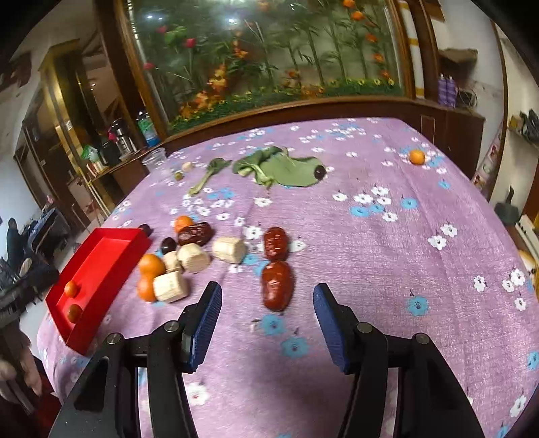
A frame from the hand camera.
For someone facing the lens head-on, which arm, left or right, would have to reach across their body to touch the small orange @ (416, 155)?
Right.
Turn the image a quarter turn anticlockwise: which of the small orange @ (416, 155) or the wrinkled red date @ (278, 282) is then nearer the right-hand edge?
The wrinkled red date.
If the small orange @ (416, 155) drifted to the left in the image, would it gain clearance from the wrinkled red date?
No.
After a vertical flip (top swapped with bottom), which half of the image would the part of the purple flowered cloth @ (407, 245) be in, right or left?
Right.
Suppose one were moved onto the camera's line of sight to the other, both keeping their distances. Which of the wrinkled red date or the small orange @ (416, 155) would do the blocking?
The wrinkled red date.
